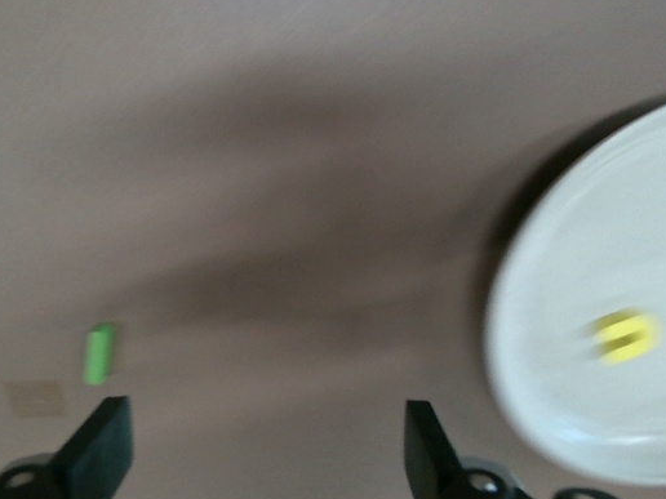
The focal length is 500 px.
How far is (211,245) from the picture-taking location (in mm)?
232

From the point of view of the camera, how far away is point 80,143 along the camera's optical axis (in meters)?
0.211

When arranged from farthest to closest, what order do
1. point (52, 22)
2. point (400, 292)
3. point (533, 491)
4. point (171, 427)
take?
point (533, 491), point (171, 427), point (400, 292), point (52, 22)

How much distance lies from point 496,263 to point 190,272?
146 millimetres

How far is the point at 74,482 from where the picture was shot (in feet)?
0.371

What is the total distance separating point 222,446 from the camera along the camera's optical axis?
0.275 metres

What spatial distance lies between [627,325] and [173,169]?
22.8 centimetres

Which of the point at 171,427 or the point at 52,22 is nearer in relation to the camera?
the point at 52,22

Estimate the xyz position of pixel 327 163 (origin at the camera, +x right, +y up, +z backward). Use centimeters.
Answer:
(-0.3, 3.8, -22.0)

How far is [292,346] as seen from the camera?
0.254 m

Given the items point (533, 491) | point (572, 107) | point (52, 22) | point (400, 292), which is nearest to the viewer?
point (52, 22)

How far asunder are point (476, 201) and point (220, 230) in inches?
4.66

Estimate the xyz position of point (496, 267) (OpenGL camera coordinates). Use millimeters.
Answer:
(78, -9, -243)

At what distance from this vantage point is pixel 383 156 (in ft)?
0.724

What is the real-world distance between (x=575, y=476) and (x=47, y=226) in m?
0.312

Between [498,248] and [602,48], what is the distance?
95 mm

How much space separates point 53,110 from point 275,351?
5.98 inches

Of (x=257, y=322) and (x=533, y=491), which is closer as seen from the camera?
(x=257, y=322)

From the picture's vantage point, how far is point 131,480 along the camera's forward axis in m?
0.280

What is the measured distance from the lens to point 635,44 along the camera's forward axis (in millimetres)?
209

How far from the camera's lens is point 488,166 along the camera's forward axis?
0.225 meters

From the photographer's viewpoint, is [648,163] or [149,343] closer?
[648,163]

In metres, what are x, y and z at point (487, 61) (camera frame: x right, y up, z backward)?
(0.064, 0.079, -0.208)
